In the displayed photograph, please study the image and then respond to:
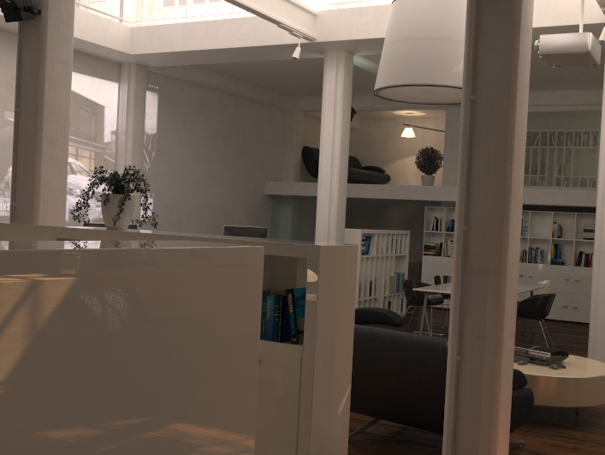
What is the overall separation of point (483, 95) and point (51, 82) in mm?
4542

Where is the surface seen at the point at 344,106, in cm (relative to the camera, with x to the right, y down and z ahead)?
(74, -211, 1328)

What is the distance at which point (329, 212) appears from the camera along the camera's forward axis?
1325 centimetres

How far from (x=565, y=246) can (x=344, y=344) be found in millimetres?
13430

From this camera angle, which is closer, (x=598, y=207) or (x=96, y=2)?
(x=598, y=207)

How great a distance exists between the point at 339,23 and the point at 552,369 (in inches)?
269

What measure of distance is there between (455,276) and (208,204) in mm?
13398

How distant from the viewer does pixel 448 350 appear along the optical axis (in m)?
5.56

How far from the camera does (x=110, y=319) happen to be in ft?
10.6

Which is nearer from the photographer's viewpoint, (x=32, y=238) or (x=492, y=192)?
(x=492, y=192)

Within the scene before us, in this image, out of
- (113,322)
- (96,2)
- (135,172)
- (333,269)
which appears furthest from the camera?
(96,2)

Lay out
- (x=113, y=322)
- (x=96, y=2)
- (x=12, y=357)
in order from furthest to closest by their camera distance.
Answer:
(x=96, y=2) → (x=113, y=322) → (x=12, y=357)

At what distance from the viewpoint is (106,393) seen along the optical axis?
10.6 feet

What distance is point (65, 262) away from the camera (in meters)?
2.99

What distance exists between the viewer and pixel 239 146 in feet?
63.7

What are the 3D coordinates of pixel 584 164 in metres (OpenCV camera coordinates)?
(6.55, -1.48, 17.30)

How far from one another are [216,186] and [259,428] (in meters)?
14.1

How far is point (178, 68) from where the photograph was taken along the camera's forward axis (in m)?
16.7

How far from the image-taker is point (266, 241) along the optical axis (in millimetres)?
4986

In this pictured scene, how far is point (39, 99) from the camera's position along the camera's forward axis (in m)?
7.75

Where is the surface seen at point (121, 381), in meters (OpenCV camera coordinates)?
(-0.77, 0.66, 3.29)

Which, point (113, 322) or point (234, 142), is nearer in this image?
point (113, 322)

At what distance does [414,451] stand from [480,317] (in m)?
2.03
